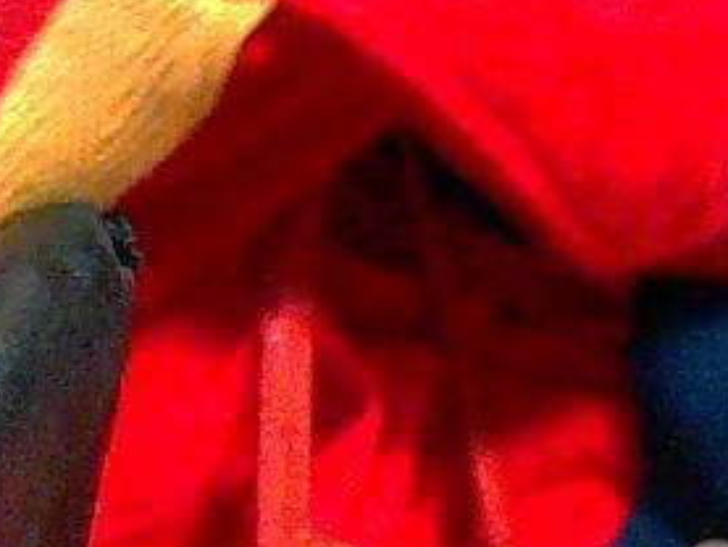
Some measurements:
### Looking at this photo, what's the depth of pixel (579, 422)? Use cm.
Close to 15.1 centimetres.

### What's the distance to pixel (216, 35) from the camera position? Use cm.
The depth is 10.3 centimetres.

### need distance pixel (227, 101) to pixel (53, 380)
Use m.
Just about 0.046 metres.

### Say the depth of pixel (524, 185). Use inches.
4.6 inches.

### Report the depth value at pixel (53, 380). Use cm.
7.8 centimetres, roughly.

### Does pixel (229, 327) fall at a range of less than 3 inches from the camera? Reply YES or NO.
NO

